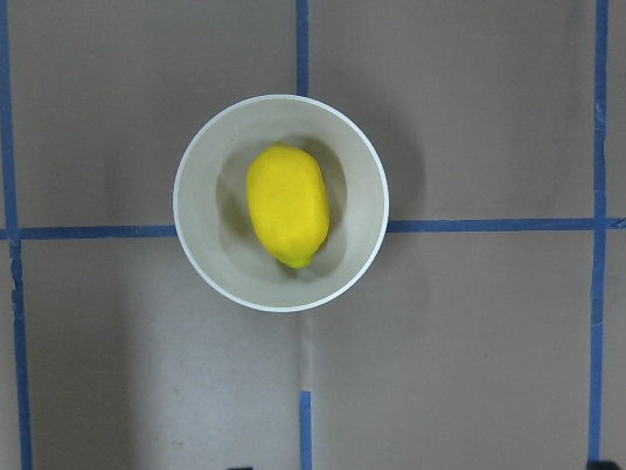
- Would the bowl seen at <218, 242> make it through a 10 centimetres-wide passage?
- No.
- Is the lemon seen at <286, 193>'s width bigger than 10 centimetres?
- No.
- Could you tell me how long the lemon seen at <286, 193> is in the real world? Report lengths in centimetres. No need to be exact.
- About 9 centimetres, I think.
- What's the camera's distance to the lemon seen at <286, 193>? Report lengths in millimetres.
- Depth: 392 millimetres.
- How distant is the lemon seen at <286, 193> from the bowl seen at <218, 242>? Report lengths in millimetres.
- Roughly 71 millimetres in a straight line.
